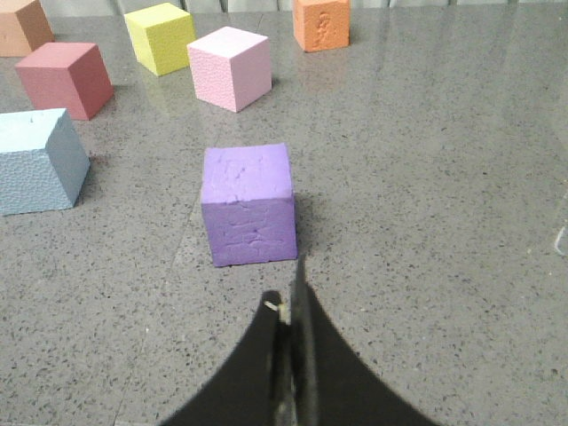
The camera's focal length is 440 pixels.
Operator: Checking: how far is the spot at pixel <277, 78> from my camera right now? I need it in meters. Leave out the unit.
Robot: 0.520
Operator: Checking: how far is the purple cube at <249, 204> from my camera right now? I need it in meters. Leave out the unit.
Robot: 0.271
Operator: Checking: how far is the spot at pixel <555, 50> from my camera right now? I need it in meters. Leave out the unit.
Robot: 0.532
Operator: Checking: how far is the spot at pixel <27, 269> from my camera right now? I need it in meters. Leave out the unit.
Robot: 0.315
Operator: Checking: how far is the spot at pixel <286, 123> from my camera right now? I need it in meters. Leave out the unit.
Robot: 0.442
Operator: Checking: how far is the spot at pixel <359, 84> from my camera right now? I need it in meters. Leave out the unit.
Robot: 0.496
